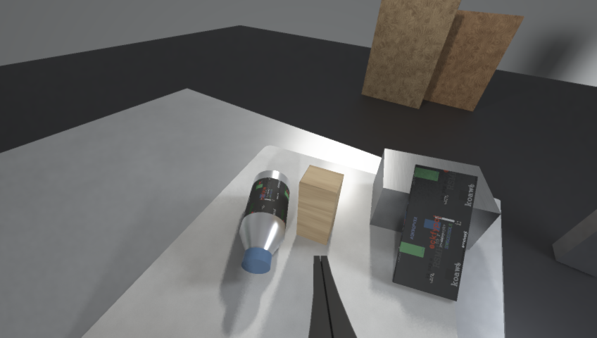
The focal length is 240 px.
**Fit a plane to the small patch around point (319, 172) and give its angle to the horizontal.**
0 degrees

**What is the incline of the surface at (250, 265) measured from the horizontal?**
90 degrees

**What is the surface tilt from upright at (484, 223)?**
0 degrees

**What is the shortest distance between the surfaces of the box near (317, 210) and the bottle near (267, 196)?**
13 mm

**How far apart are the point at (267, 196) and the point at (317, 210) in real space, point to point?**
63 mm

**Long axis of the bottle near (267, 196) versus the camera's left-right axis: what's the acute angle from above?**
87 degrees

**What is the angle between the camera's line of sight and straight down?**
51 degrees

